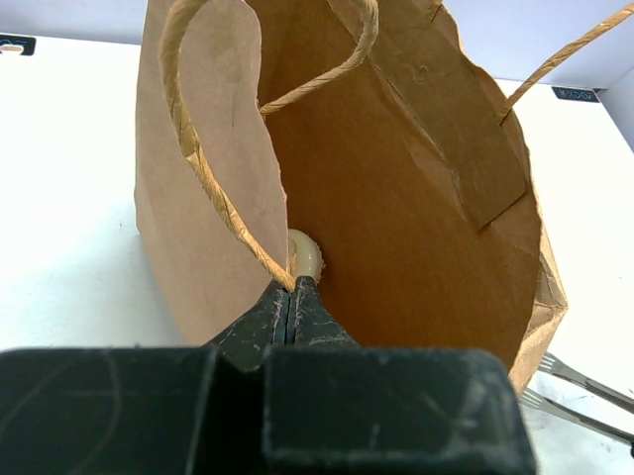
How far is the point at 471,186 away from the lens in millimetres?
206

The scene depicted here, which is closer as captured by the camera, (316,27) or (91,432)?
(91,432)

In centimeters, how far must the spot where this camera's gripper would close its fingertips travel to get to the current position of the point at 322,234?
19.2

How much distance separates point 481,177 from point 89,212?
1.301 ft

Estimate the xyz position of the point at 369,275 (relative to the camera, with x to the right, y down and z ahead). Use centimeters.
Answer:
(4.6, 2.7, 30.2)

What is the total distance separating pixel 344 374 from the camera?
1.32 inches

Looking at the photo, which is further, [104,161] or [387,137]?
[104,161]

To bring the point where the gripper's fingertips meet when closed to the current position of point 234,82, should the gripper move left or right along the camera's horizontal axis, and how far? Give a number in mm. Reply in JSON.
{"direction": "left", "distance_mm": 26}

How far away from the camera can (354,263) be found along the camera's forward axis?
31.4 cm

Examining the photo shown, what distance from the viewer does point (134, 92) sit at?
504mm

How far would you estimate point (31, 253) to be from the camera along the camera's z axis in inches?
15.30

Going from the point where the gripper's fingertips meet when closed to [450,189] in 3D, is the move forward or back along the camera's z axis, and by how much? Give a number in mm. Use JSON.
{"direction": "forward", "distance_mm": 72}

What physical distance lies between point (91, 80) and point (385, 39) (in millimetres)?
429

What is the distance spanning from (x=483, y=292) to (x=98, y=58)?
1.831ft

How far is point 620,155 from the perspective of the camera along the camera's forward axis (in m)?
0.70

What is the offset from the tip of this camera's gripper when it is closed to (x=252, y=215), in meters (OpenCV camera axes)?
(-0.018, -0.027, 0.007)

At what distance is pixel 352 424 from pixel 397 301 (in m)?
0.26

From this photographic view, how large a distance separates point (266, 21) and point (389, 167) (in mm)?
128

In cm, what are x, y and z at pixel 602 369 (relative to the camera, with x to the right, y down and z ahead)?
(37.4, 16.4, 49.0)

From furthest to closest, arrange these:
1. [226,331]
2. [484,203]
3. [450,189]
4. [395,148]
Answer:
[395,148] > [450,189] > [484,203] > [226,331]

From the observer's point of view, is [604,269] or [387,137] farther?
[604,269]

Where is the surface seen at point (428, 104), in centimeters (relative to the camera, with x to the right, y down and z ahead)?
(6.9, -8.0, 22.5)

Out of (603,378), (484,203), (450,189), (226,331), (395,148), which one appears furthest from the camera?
(603,378)

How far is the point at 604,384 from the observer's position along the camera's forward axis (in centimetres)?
48.2

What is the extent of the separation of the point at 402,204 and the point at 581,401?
40.0 centimetres

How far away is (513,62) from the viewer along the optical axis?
69.5cm

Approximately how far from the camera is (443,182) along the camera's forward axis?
22.6 centimetres
